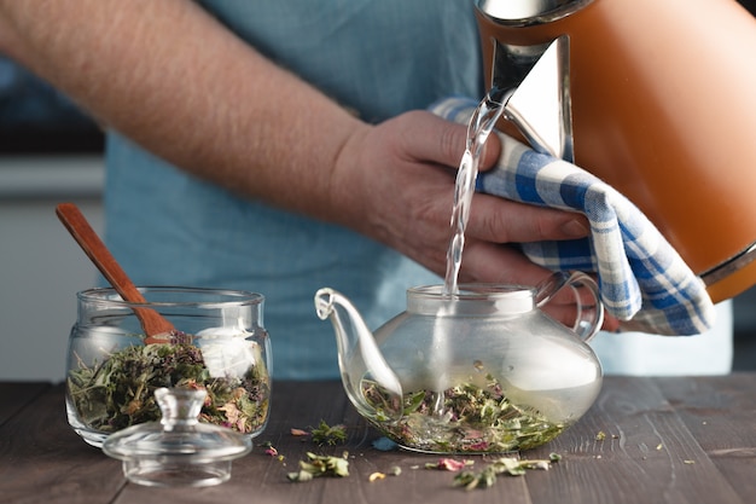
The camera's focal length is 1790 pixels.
the wooden spoon further than 64 cm from cam
(Y/N) Y
What depth would a depth sensor at the camera report for the glass jar lid @ [178, 445]? About 96.4 cm.
closer one? the surface at [289, 57] / the glass jar The glass jar is the nearer one.
What distance separates the blue and white checkered towel @ [611, 241] from the wooden spoon @ [114, 273]? Roughly 30.0 cm.
Let me know the depth of the glass teapot @ [472, 365]. It's about 101.6 cm away.
Next, the distance between the glass teapot @ [472, 365] and the glass jar @ [174, 361]. About 16.9 cm, straight-line.
Next: the surface at [57, 48] or the surface at [244, 411], which is closer to the camera? That would be the surface at [244, 411].
